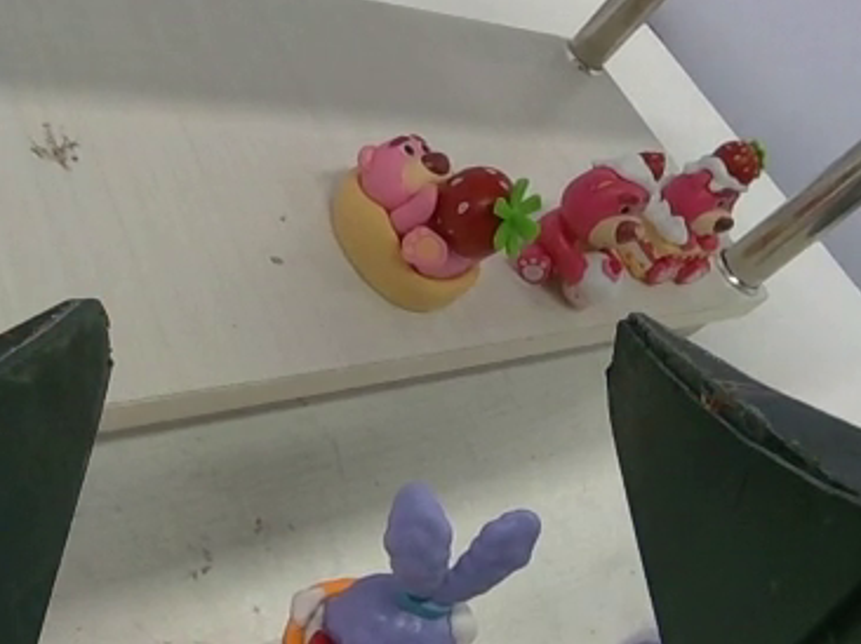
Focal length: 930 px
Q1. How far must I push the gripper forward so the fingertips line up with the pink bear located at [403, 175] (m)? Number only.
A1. 0.14

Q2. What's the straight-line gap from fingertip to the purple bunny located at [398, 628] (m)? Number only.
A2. 0.13

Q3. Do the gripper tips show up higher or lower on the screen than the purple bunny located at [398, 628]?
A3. higher

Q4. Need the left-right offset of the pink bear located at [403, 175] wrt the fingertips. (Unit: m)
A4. right by 0.01

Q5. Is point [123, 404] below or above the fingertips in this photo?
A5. below

